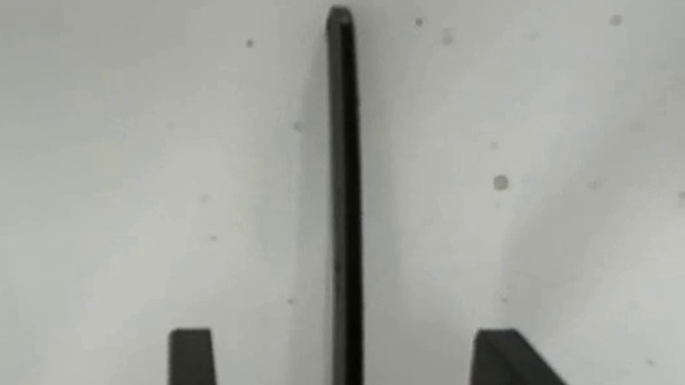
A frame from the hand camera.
The estimated distance from the surface at (x=392, y=41) to the surface at (x=309, y=353) is 6.1 cm.
The distance between the lens and the surface at (x=186, y=292) is 18.5 cm.
The camera's distance to the surface at (x=634, y=292) comes out to 17.9 cm.
